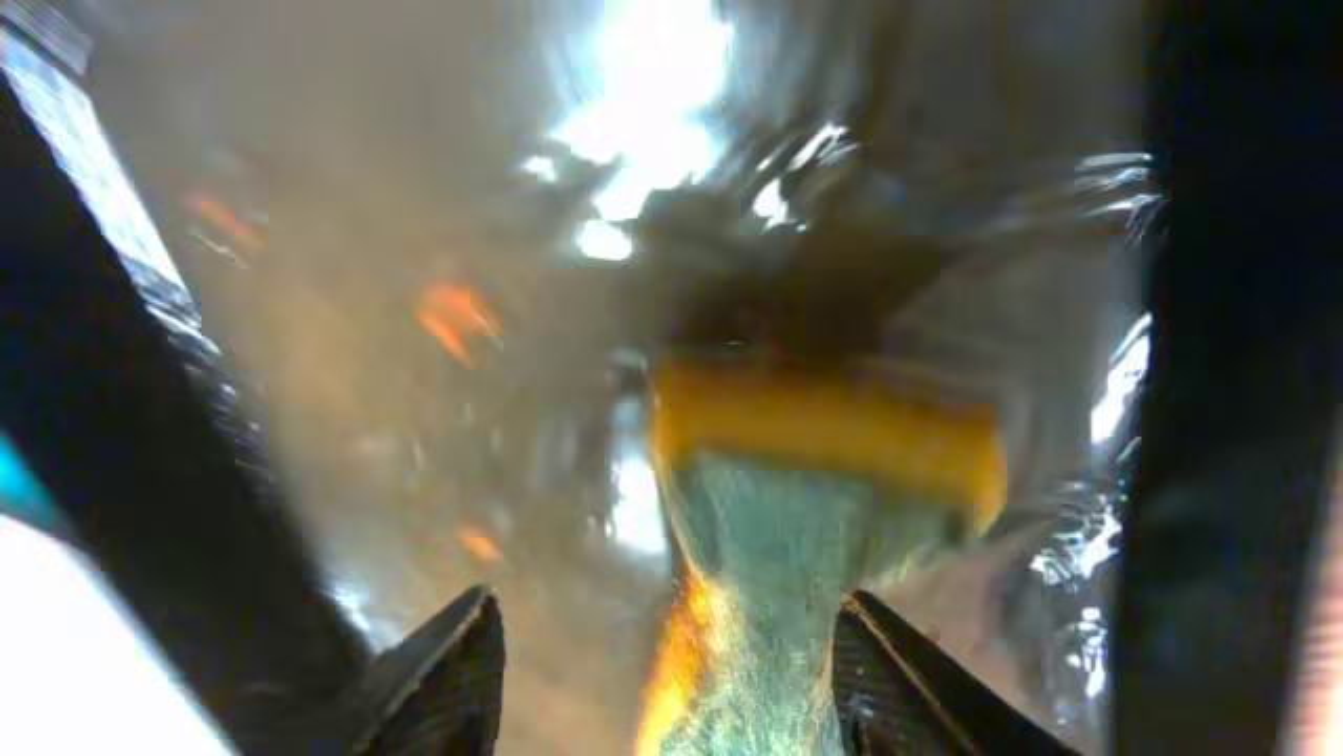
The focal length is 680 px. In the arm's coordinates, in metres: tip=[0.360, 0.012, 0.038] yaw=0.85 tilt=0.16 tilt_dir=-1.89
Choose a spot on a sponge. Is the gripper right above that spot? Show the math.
Sponge: at (817, 454)
Where the gripper would land: (681, 539)
Offset right in the picture ≈ 0.020 m
Offset up in the picture ≈ 0.016 m
Picture right, in the arm's axes = (cos(yaw), sin(yaw)) = (cos(0.85), sin(0.85)) = (0.660, 0.751)
Picture up, in the arm's axes = (-sin(yaw), cos(yaw)) = (-0.751, 0.660)
Move = offset right × picture right + offset up × picture up = 0.020 × (0.660, 0.751) + 0.016 × (-0.751, 0.660) = (0.001, 0.026) m
Goal = tip + move = (0.360, 0.012) + (0.001, 0.026) = (0.361, 0.038) m
Distance to move = √(0.001² + 0.026²) = 0.026 m
Lined up (within 0.02 m)? 0.026 ≥ 0.02, so no
